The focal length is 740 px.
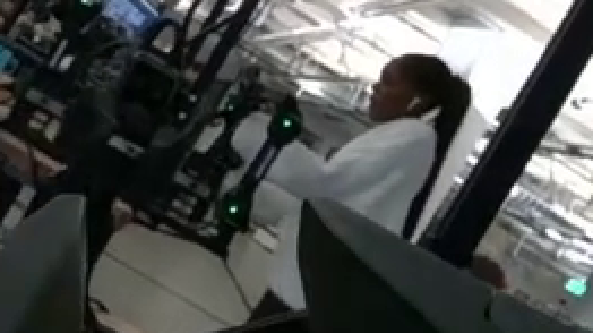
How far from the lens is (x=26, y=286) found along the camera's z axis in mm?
72

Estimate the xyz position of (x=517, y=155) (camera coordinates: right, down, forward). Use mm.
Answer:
(217, -14, 810)

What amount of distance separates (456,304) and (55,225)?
0.05 m

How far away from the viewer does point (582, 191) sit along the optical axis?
16.714ft

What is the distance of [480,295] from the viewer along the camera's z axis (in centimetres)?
8.0

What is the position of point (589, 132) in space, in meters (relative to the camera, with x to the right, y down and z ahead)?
(1.744, -0.224, 4.944)

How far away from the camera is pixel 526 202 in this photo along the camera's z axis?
5124 millimetres

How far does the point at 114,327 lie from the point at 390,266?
79.5 centimetres

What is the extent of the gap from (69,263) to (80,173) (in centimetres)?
56.8

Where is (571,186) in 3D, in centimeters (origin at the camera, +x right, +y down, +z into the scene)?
(167.8, 11.1, 508.6)

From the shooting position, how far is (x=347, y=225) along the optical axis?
0.318 ft

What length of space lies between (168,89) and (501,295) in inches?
22.34

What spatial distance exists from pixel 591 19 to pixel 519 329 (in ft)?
2.60

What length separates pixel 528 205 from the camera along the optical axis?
16.806 ft

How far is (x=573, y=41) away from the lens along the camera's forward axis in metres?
0.80

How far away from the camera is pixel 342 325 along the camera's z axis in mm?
95

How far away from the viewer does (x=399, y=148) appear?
76.08 inches
